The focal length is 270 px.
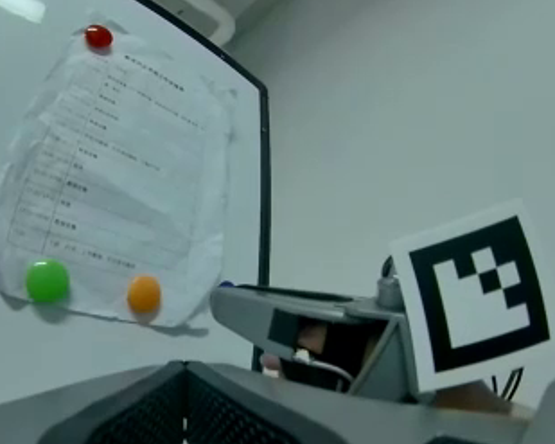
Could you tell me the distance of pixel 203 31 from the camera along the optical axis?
133.6cm

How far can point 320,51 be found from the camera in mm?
1366

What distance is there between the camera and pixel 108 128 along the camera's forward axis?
198mm

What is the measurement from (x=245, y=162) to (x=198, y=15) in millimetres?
1529

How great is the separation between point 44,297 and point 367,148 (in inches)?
44.52

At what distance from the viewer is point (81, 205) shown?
0.543 ft

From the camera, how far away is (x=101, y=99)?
19.7 cm

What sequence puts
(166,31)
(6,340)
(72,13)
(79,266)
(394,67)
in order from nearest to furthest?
(6,340)
(79,266)
(72,13)
(166,31)
(394,67)

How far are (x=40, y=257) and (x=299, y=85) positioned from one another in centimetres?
148.9

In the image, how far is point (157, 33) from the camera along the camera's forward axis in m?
0.276

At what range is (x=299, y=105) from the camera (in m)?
1.357

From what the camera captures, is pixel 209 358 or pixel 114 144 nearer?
pixel 114 144

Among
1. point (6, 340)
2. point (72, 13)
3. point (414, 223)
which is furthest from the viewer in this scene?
point (414, 223)

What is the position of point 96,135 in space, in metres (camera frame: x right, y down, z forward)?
(-0.147, -0.076, 0.186)

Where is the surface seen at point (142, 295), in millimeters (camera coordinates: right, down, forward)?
(-101, 59, 187)

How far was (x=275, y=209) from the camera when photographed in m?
1.252

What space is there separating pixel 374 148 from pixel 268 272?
34.96 inches

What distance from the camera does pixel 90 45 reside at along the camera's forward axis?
0.196m

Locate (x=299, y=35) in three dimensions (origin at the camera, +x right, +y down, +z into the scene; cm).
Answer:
(19.0, -109.9, 150.0)

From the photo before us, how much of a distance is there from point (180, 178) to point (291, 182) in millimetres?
1016

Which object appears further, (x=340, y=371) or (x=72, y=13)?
(x=72, y=13)

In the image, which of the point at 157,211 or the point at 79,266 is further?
the point at 157,211
